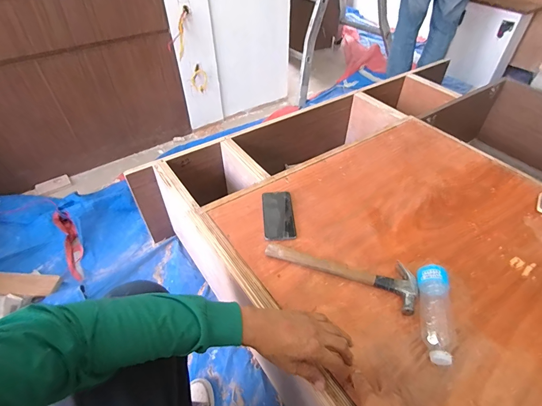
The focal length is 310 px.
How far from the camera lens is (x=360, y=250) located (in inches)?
27.35

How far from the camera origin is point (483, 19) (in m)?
1.812

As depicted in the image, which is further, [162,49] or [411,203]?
[162,49]

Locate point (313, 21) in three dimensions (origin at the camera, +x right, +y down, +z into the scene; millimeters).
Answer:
(225, -943, 1669)

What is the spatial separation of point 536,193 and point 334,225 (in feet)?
1.903

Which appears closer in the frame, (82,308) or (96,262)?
(82,308)

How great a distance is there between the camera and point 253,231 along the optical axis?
743mm

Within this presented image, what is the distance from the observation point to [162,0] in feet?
4.008

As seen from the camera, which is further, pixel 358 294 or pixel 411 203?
pixel 411 203

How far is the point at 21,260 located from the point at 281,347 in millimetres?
1055

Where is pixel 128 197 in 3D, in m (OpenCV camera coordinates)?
(-0.535, -0.019, 1.199)

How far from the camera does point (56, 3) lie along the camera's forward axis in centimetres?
105.9

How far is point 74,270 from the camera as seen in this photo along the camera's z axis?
1.041 m

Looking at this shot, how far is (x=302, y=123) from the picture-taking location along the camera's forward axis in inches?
46.13

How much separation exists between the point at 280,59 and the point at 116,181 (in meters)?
1.022

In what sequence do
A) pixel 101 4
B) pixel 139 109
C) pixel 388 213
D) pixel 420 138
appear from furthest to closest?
pixel 139 109 > pixel 101 4 > pixel 420 138 > pixel 388 213

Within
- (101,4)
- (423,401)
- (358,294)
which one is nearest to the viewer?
(423,401)

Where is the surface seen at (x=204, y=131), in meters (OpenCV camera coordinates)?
(-0.347, -0.370, 1.663)

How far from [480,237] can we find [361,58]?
1880 mm

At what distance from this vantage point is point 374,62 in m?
2.208

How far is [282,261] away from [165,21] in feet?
3.631

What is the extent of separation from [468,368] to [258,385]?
1.652 feet

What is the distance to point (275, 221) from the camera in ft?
2.461
